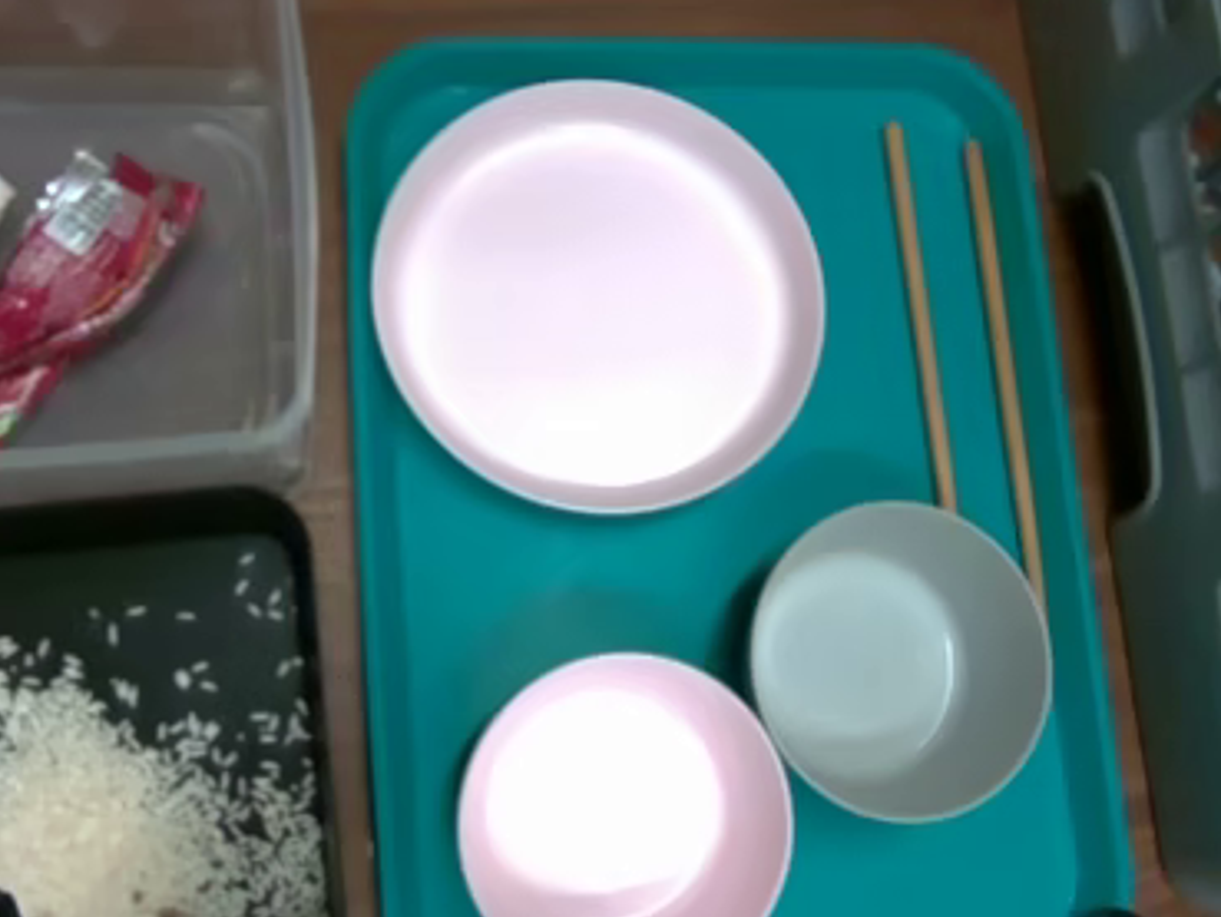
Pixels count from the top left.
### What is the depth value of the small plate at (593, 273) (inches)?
Approximately 18 in.

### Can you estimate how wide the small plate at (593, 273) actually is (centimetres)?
Around 19 cm across.

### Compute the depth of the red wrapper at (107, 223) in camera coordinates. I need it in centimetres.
Around 42 cm.

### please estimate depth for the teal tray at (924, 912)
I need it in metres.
About 0.44 m.

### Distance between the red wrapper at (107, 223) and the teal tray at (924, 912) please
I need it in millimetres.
Straight line: 429 mm.

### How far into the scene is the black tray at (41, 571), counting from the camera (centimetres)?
It's 41 cm away.

